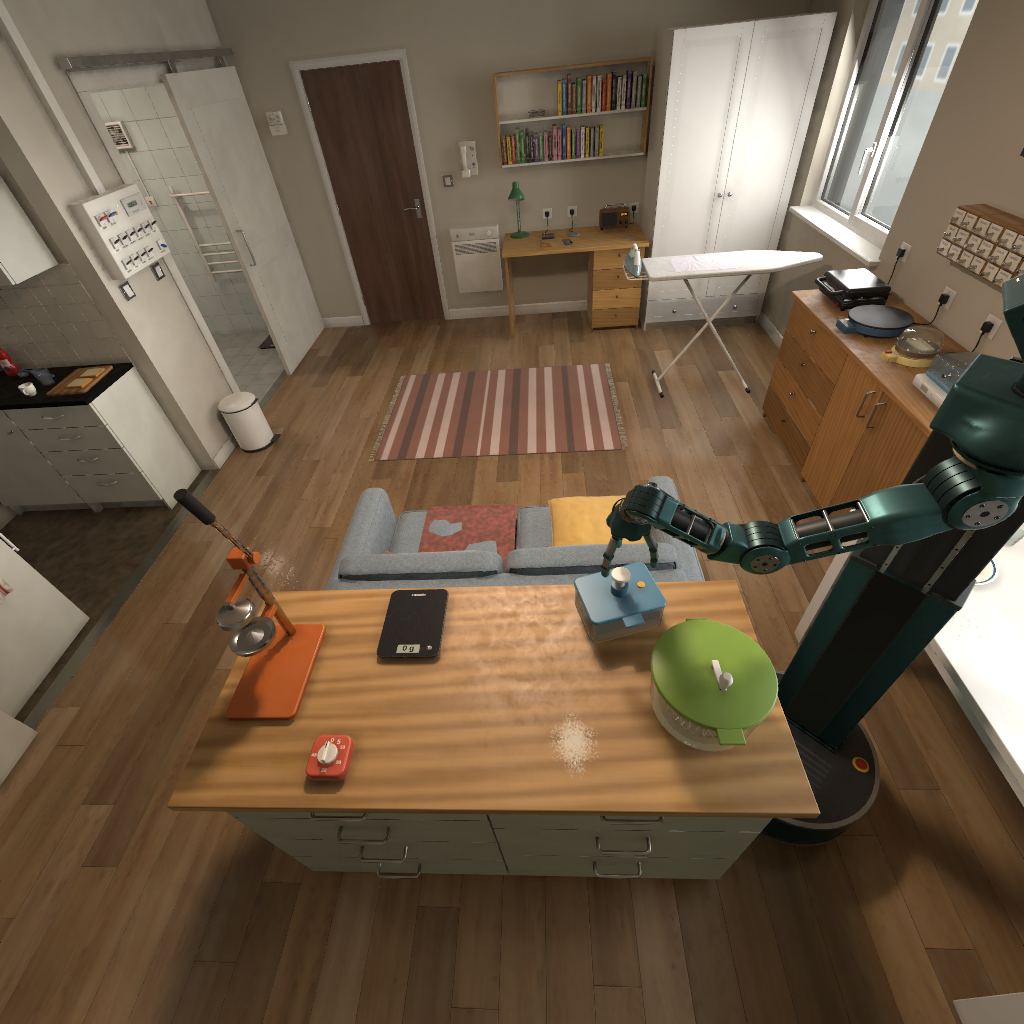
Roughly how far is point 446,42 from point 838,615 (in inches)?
183.04

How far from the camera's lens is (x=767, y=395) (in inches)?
132.89

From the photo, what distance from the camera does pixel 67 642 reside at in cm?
255.9

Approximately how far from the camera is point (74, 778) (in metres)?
2.077

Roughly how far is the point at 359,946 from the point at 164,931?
26.55 inches

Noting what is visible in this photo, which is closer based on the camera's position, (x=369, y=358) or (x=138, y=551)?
(x=138, y=551)

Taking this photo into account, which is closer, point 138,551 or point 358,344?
point 138,551

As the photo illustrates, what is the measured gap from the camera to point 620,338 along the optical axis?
179.04 inches

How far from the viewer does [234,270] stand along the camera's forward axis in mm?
4850

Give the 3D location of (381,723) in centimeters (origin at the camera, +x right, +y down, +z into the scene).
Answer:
(-31.2, 50.6, 120.9)

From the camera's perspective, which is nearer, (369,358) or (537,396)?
(537,396)

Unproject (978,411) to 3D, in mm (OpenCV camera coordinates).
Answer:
(737, -159, 798)

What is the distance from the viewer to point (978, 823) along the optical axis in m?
1.714

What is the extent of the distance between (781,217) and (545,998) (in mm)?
4891

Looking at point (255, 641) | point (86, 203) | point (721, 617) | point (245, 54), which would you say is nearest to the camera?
point (255, 641)

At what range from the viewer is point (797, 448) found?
117.81 inches

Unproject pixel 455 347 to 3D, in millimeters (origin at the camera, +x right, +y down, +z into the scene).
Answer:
(-524, -1527, 4690)

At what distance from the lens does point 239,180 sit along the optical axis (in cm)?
385.5

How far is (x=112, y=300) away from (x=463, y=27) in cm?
313.8

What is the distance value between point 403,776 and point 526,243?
434.6 centimetres

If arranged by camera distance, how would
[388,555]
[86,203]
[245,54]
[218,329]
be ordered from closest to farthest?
[388,555]
[86,203]
[245,54]
[218,329]

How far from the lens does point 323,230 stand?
4648 mm

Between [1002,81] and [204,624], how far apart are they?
4.353m
